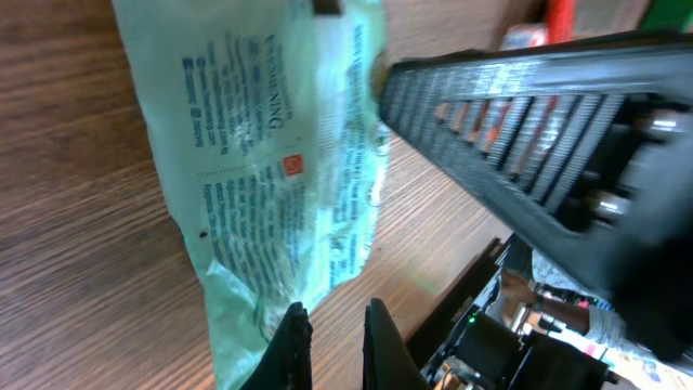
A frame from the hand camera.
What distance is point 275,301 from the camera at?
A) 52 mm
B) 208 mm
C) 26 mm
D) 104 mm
D) 104 mm
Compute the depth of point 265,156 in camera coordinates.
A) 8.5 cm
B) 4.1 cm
A) 8.5 cm
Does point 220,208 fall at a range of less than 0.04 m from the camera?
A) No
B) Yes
A) No
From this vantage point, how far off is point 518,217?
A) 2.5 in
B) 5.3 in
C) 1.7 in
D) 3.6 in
D) 3.6 in
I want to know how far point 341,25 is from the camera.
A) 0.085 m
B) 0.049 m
A) 0.085 m
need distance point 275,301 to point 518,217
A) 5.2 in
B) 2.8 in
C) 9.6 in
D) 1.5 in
B) 2.8 in
